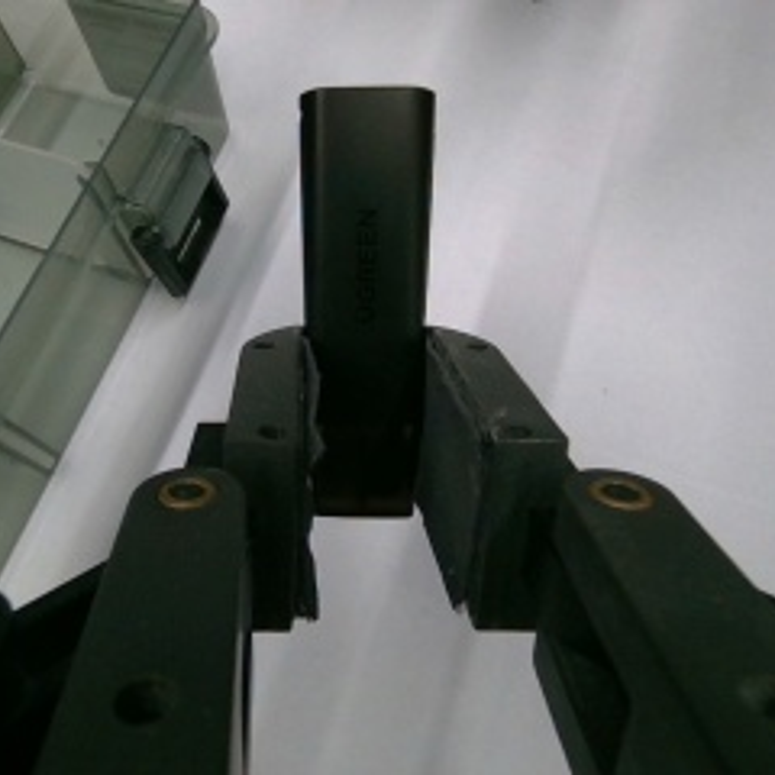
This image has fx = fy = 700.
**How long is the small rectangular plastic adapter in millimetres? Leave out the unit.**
55

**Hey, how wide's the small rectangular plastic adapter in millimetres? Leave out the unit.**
15

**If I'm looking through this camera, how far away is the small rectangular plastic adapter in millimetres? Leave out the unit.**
89

